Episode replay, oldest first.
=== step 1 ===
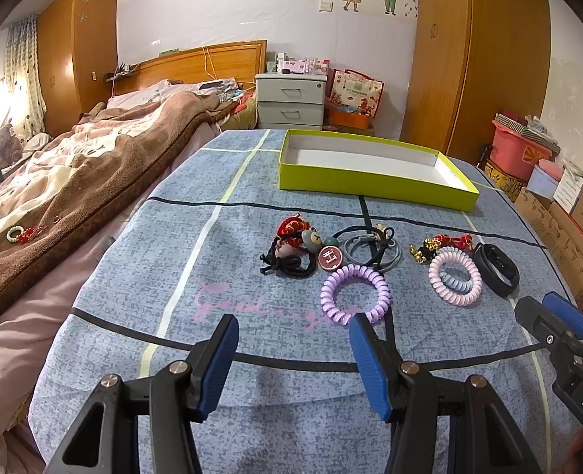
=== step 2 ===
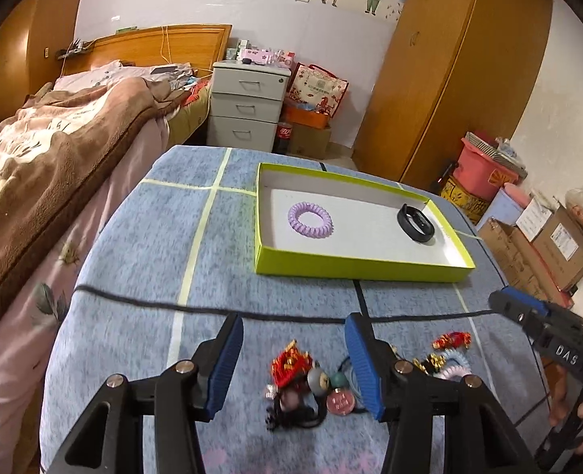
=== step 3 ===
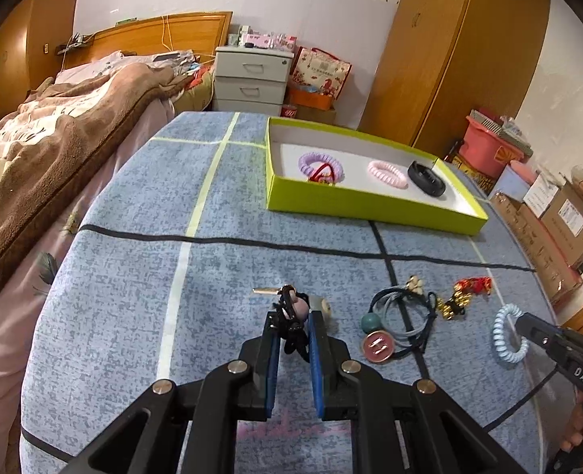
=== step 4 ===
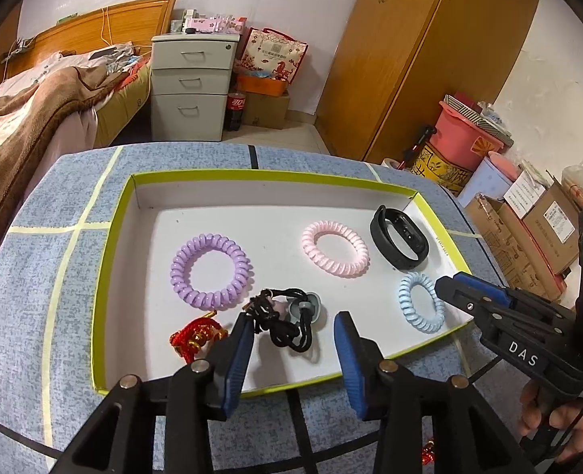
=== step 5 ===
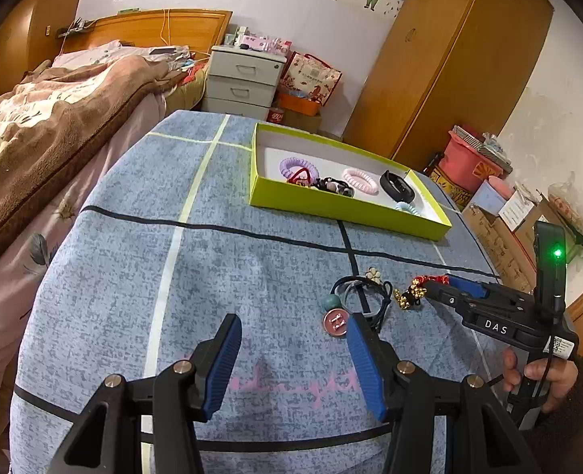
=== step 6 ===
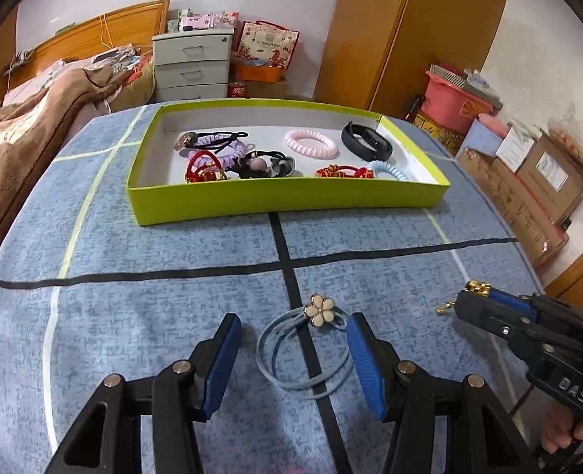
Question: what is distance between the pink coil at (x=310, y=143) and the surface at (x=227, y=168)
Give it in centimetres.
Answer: 10.8

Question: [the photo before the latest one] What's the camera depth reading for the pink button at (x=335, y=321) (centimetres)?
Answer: 16.6

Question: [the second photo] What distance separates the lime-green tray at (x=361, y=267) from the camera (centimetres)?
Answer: 21.8

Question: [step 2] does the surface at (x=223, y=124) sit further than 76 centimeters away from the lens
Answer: yes

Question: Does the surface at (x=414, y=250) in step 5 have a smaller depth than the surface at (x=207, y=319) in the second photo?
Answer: no

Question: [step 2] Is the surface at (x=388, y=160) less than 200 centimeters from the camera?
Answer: yes

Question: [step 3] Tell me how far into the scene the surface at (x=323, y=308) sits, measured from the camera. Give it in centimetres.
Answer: 14.7

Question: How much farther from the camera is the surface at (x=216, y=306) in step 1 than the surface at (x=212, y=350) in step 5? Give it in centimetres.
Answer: 8.0

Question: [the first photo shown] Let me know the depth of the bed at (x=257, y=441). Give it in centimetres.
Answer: 9.5

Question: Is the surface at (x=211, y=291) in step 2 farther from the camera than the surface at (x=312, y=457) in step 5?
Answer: yes

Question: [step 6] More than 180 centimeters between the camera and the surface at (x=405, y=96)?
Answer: no

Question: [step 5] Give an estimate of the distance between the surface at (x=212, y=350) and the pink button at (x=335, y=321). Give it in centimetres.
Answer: 10.5

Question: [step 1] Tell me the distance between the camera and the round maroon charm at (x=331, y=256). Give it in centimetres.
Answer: 19.5

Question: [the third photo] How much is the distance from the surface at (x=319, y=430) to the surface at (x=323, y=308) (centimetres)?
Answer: 7.4

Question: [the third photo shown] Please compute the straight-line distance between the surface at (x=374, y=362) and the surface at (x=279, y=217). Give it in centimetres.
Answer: 13.1

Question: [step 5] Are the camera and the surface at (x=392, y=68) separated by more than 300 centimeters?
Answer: no

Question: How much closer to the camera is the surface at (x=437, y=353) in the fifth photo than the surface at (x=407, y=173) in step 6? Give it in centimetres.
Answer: 8.2

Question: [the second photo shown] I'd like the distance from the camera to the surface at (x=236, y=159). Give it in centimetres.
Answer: 35.7

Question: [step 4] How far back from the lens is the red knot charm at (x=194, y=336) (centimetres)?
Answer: 11.0

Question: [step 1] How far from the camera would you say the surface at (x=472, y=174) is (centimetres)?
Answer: 39.3

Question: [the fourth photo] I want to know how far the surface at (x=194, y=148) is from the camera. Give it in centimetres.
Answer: 24.1

